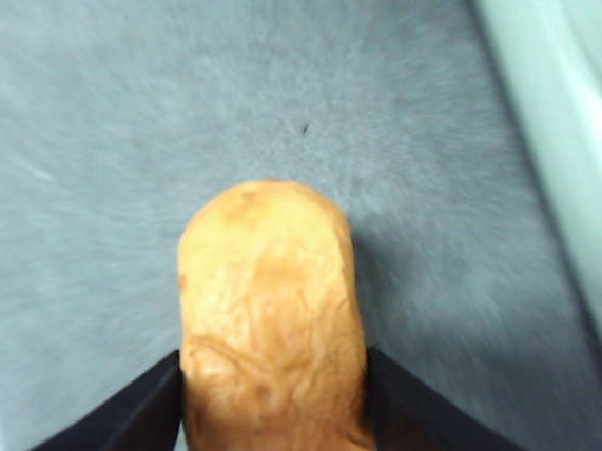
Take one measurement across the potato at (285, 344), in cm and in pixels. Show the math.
Actual size ≈ 4.3 cm
Endpoints: (180, 354), (364, 337)
Size in pixels = √((364 − 180)² + (354 − 337)²) = 185 px
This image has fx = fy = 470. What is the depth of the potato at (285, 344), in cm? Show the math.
Distance = focal length × actual size / size in pixels = 470 × 4.3 / 185 = 10.9 cm
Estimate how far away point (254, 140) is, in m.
0.178
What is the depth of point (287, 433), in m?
0.105
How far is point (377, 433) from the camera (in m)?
0.109
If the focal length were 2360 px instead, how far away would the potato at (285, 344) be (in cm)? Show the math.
Distance = focal length × actual size / size in pixels = 2360 × 4.3 / 185 = 54.9 cm
